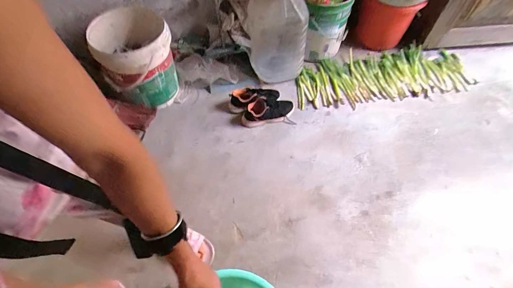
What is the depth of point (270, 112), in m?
1.229
